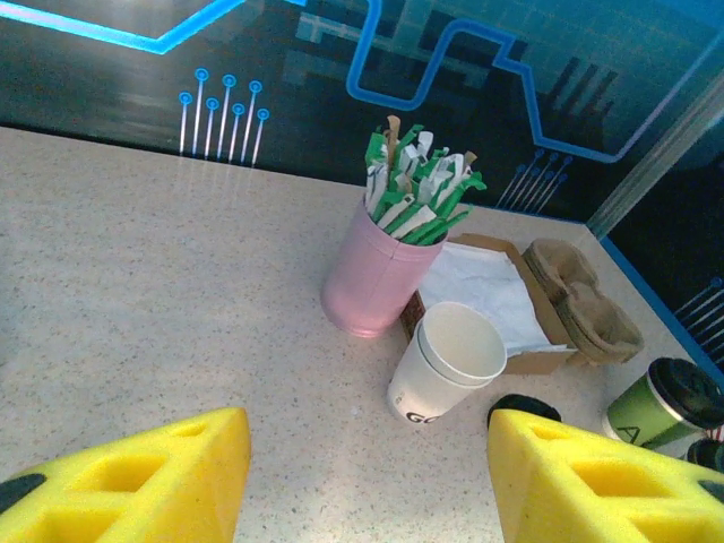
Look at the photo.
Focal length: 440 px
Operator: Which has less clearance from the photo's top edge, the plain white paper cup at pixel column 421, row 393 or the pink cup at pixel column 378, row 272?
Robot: the pink cup
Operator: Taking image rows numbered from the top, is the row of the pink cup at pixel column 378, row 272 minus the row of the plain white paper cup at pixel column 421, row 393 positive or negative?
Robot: negative
